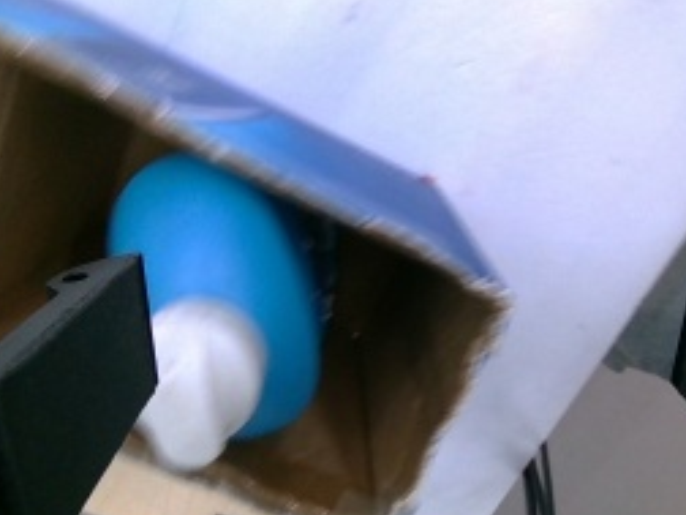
1. white cap visible?
yes
2. Which is further into the scene, pixel (684, 513) or pixel (213, 83)?
Pixel (684, 513) is the farther one.
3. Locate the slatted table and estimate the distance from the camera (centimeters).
I can't tell, because I don't see any slatted table.
